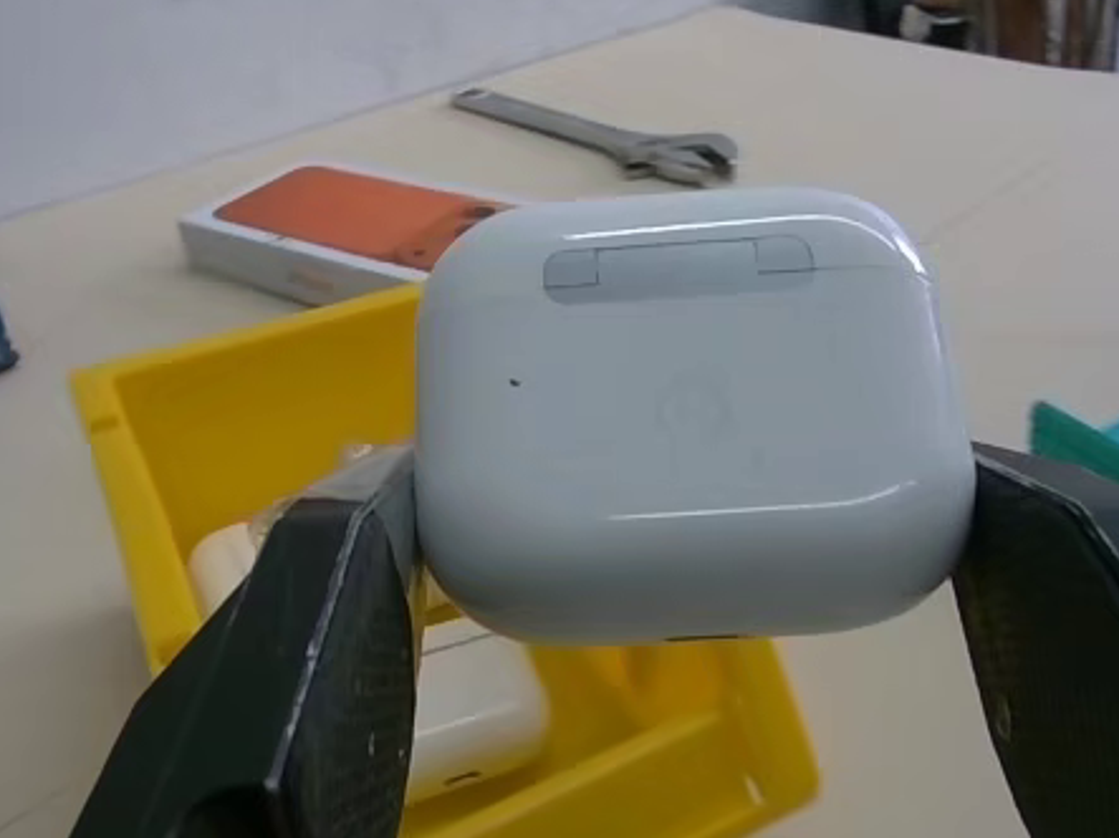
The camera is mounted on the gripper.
From this photo, how wide is the case located at (x=695, y=412)?
a. 2.1 in b. 4.0 in c. 1.0 in
Answer: a.
From the camera, how far is the case located at (x=695, y=412)?
a. 6.9 in b. 3.6 in
Answer: b.
